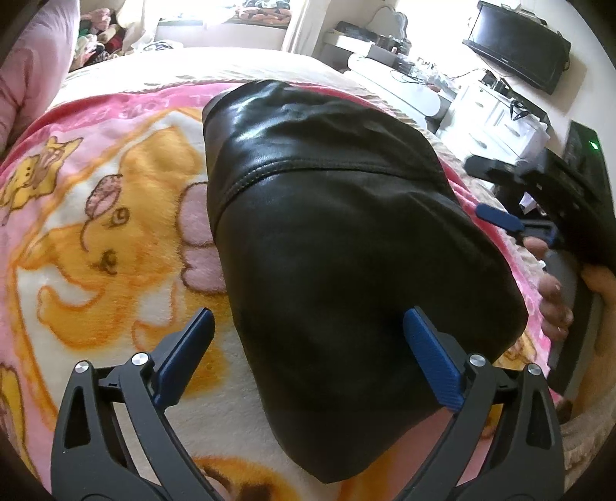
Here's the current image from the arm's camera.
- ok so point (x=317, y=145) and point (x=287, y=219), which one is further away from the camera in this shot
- Point (x=317, y=145) is the farther one.
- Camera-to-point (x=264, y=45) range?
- About 184.5 centimeters from the camera.
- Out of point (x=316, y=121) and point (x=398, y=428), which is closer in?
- The nearer one is point (x=398, y=428).
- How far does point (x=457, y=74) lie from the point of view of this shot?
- 109.3 centimeters, roughly.
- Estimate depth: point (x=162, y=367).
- Close to 6.5 centimeters.
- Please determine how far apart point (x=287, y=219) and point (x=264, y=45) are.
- roughly 278.7 centimeters
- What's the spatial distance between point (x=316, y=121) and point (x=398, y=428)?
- Best guess: 20.4 centimeters.
